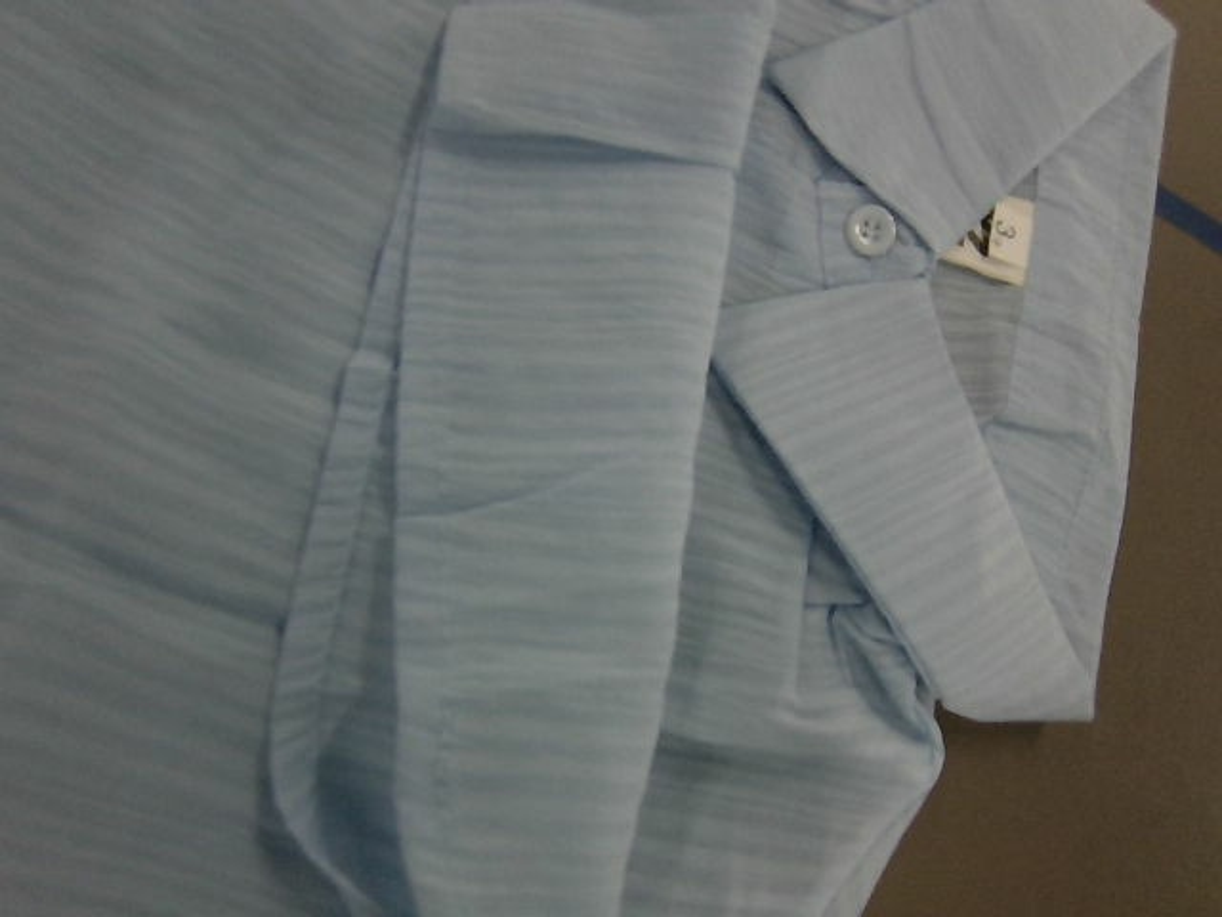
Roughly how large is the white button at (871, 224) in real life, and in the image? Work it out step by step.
Physical size ≈ 1.3 cm
Endpoints: (871, 205), (871, 256)
Size in pixels = 256 - 205 = 51 px
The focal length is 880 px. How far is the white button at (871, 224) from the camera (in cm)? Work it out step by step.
Depth = focal length * physical size / size in pixels = 880 * 1.3 / 51 = 22.4 cm
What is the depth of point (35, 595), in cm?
13.6
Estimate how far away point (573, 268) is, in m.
0.177
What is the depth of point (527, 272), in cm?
17.4
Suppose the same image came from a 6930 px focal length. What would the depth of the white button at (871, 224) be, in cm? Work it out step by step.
Depth = focal length * physical size / size in pixels = 6930 * 1.3 / 51 = 176.6 cm
